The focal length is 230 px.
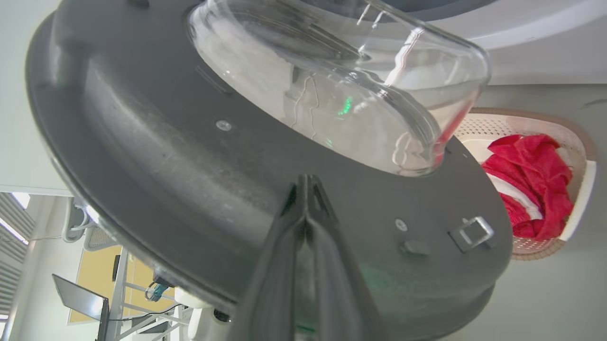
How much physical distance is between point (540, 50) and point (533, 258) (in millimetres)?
387

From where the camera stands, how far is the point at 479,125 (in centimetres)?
47.6

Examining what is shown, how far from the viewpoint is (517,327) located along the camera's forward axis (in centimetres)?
44.1

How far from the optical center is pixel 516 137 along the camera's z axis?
438mm

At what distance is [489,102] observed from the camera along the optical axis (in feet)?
1.658

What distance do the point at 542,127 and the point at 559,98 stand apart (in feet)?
0.452

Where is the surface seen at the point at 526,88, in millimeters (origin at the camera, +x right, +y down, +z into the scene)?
(463, -162, 458)

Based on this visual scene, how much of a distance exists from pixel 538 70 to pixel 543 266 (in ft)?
1.203

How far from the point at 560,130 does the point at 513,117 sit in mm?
67

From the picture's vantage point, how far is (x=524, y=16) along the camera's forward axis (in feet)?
0.909

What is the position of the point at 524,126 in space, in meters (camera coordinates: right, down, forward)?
(0.396, -0.072, 0.397)

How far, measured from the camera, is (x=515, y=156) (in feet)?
1.403

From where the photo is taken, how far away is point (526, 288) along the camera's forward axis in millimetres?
441

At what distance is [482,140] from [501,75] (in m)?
0.152

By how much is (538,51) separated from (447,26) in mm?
136

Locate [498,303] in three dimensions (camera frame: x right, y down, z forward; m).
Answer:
(0.421, 0.289, 0.474)

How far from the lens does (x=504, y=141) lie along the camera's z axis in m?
0.454

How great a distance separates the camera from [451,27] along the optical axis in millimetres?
343
